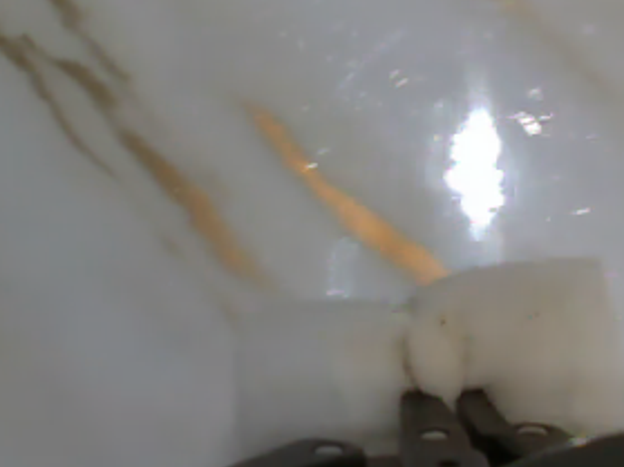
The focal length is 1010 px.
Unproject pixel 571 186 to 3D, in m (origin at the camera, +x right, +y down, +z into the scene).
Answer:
(0.058, -0.011, 0.229)

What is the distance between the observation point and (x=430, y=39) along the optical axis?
0.764 feet

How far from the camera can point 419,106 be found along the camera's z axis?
23.2cm

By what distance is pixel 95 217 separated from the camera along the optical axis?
0.770 ft

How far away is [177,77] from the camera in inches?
9.28

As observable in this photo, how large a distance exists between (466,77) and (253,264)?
0.065m

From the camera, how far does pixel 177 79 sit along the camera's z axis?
23.6cm

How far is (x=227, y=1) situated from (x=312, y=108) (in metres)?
0.033

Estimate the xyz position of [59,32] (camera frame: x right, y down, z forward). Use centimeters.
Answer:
(-6.1, -4.8, 23.8)

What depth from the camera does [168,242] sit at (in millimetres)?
233

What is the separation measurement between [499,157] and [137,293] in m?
0.089

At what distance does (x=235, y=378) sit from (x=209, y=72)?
0.071 metres

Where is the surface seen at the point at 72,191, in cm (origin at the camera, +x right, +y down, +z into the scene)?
(-5.6, -1.0, 23.5)

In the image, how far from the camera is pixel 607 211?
228 millimetres

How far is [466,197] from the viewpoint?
23.0 cm

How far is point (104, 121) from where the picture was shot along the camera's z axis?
23.6cm

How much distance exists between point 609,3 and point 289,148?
0.080 metres
